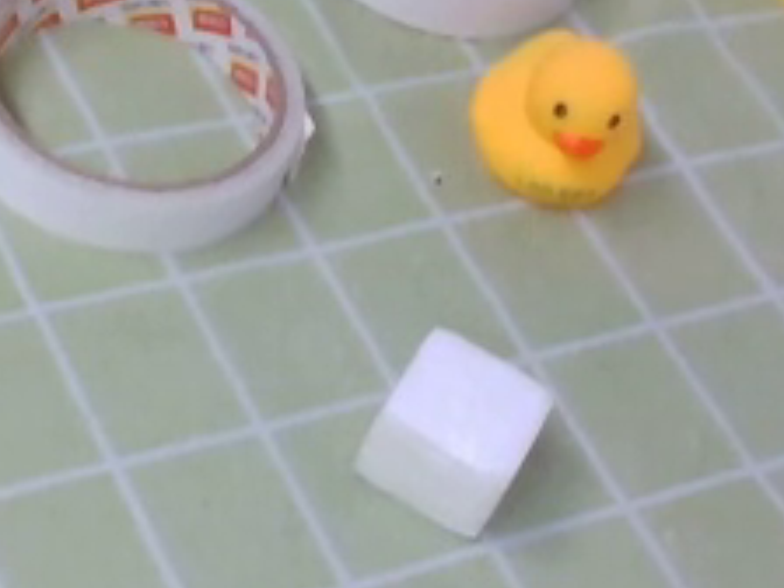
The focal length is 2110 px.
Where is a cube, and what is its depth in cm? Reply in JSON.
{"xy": [453, 432], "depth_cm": 49.5}
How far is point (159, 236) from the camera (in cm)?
54.6
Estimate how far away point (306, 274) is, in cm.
55.3
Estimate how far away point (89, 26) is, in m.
0.593
